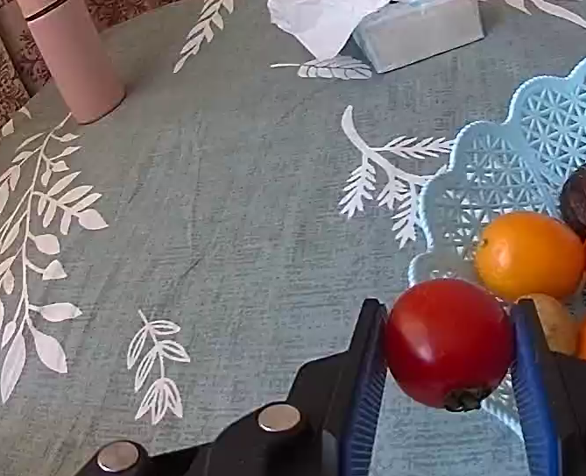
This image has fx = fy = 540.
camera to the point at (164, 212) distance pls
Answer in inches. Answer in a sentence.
The distance between the lens and the point at (164, 212) is 14.3 inches.
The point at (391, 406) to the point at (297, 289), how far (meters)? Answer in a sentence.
The straight-line distance between the point at (391, 406) and the point at (297, 289) is 0.084 meters.
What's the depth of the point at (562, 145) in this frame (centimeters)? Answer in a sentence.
The camera is separated from the point at (562, 145) by 23.0 centimeters.
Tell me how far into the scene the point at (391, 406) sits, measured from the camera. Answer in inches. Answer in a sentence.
The point at (391, 406) has a depth from the camera of 8.0 inches.
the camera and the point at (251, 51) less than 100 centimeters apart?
Yes
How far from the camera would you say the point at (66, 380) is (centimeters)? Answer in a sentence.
The estimated depth of the point at (66, 380) from the camera is 28.0 centimeters.
